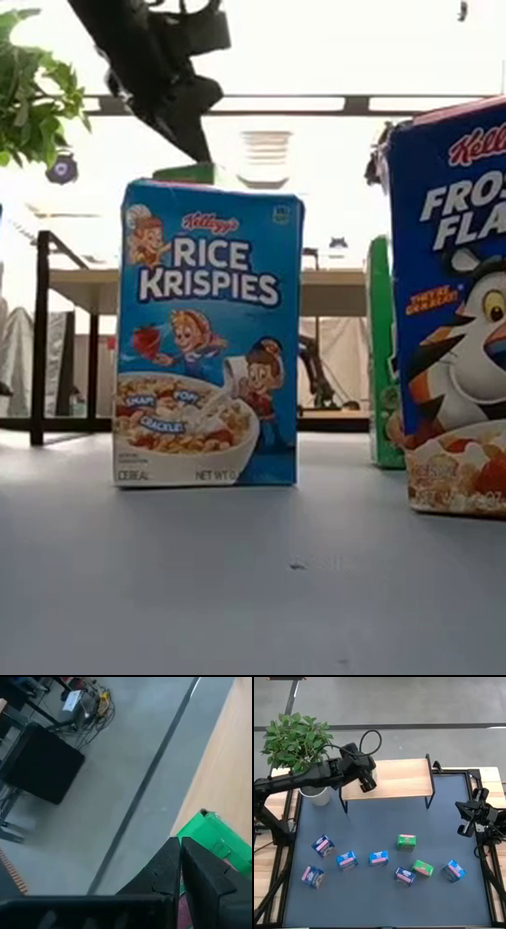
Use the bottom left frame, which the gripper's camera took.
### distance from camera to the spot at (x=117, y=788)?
78.0 in

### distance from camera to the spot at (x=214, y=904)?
2.3 in

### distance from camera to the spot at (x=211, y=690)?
67.7 in

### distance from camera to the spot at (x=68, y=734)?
119.6 in

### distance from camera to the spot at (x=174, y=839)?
4.0 in

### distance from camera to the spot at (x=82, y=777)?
94.8 in

